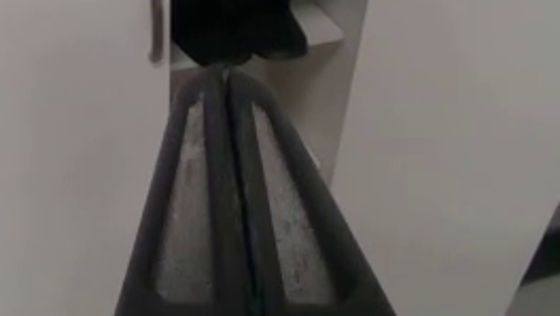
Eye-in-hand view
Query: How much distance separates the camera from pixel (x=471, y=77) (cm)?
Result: 89.7 cm
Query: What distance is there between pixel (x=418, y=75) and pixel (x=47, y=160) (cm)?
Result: 47.8 cm
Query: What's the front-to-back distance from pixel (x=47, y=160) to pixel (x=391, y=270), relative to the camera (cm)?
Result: 34.9 cm
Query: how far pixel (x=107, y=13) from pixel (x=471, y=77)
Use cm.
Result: 45.9 cm
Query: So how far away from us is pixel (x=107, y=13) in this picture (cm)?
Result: 69.4 cm
